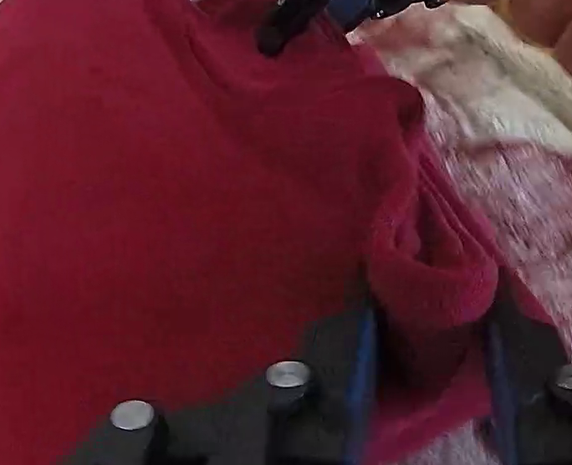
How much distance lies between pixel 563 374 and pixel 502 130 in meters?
0.18

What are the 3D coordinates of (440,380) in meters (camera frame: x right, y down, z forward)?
(0.035, 0.037, 0.117)

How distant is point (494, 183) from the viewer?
20.4 centimetres

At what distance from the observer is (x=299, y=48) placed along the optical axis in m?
0.22

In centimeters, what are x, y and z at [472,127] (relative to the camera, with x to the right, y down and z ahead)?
(8.8, -5.0, 23.0)

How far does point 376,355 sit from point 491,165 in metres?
0.14

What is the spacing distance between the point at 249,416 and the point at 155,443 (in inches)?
0.64

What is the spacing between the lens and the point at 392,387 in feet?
0.40

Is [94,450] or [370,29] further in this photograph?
[370,29]

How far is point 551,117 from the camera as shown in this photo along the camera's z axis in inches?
9.12

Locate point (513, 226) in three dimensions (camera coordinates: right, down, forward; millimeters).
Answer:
(88, -1, 187)

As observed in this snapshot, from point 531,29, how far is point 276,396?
0.360 feet

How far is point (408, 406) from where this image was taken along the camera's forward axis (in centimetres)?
12.1

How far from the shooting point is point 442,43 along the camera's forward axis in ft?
0.95

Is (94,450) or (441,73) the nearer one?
(94,450)

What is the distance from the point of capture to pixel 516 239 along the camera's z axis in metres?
0.18

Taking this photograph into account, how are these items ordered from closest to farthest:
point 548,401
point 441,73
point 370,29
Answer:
1. point 548,401
2. point 441,73
3. point 370,29

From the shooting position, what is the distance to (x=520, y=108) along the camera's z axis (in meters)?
0.24

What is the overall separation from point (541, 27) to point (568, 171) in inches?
4.29

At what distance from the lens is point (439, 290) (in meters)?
0.10

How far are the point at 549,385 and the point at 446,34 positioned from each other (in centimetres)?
27.5

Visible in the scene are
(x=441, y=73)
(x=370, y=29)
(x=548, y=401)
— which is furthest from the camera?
(x=370, y=29)
